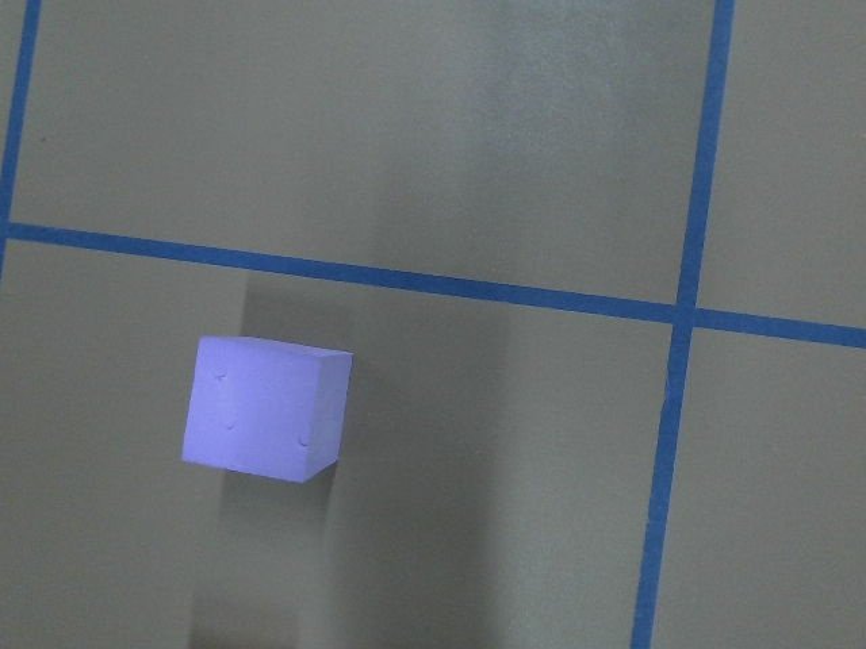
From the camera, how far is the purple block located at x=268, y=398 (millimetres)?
It's about 296mm away.
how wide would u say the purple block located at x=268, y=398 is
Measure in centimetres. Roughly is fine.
Probably around 8cm.
